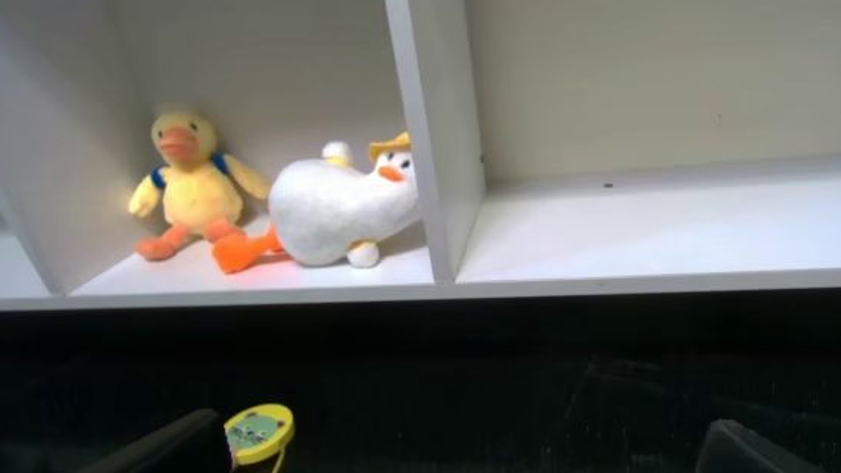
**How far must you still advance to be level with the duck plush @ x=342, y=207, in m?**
0.253

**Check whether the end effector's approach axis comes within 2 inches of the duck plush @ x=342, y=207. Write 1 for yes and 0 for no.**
0

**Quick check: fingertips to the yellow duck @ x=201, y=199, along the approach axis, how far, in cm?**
32.2

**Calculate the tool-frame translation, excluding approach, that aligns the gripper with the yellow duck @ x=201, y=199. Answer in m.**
0.229 to the left / 0.073 down

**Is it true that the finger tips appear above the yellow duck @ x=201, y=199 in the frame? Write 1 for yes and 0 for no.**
0

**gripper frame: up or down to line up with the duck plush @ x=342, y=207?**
down

